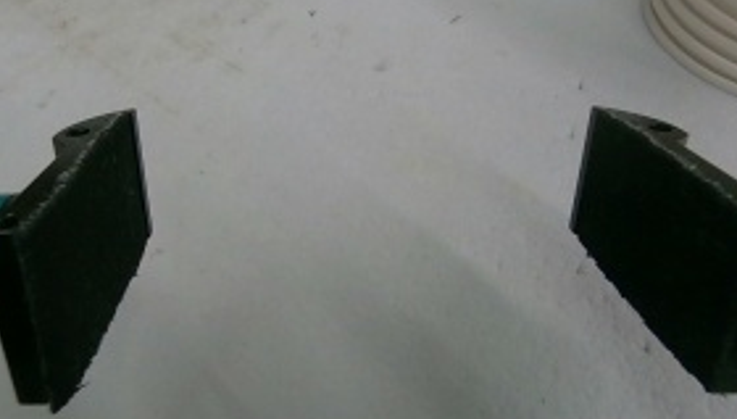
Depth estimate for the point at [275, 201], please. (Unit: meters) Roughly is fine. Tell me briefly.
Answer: Relative to the camera, the point at [275, 201] sits at a depth of 0.13 m.
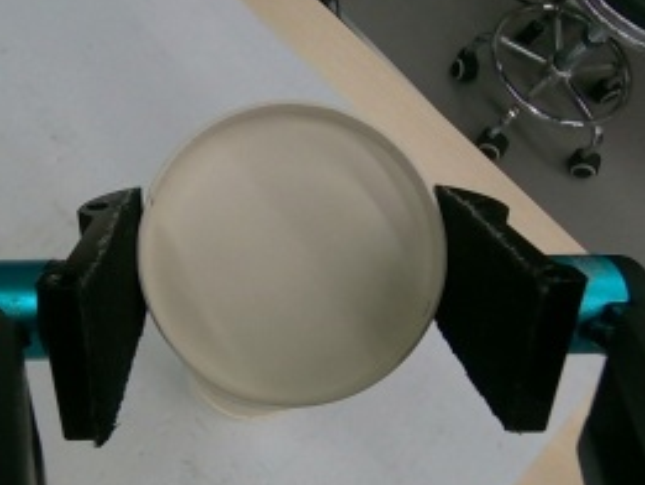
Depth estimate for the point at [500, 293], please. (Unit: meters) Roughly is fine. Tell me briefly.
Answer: Relative to the camera, the point at [500, 293] sits at a depth of 0.09 m.
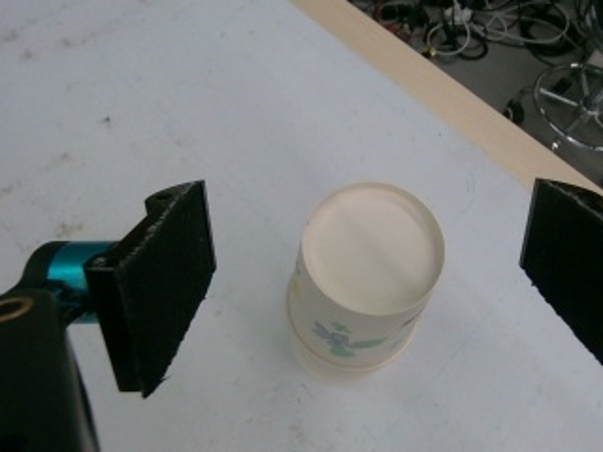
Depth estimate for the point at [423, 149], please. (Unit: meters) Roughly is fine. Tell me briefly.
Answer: Relative to the camera, the point at [423, 149] sits at a depth of 0.38 m.
